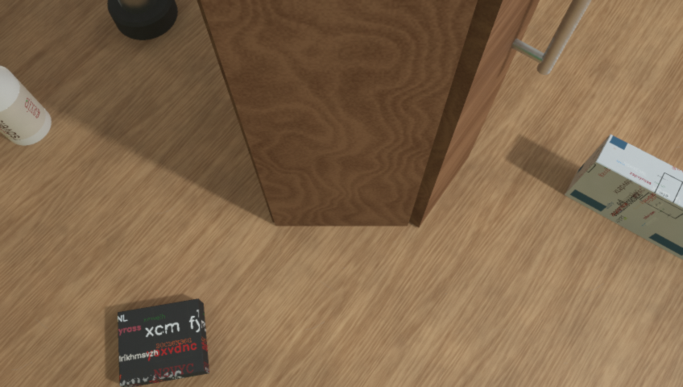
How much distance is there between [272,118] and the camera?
44.2cm

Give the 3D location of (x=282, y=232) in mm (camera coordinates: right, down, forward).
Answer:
(-68, 45, 670)

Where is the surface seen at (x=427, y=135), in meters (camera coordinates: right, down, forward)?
(0.068, -0.047, 0.465)

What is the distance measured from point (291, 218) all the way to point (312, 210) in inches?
1.35

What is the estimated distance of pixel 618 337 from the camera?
24.56 inches

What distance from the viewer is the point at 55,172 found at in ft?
2.29

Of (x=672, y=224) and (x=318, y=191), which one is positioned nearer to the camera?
(x=318, y=191)

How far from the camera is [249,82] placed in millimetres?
396

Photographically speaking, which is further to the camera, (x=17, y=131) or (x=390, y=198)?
(x=17, y=131)

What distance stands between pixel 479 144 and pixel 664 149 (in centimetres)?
22.4

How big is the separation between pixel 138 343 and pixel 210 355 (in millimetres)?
74

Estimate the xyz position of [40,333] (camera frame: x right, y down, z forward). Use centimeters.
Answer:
(-32.3, 15.0, 62.8)

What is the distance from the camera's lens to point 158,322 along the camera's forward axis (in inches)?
23.82

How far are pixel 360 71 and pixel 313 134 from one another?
9.4 centimetres

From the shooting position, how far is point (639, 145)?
27.93 inches

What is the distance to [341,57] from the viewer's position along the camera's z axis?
0.37 m

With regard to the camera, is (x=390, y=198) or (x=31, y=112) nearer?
(x=390, y=198)

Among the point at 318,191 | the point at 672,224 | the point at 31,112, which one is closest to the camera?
the point at 318,191

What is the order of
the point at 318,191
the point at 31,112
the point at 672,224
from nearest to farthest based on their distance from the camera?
the point at 318,191 < the point at 672,224 < the point at 31,112

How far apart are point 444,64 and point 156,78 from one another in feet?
1.59

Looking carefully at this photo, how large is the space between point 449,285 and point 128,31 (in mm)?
513

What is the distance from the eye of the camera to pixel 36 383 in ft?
2.00

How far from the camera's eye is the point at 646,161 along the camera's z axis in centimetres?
59.9
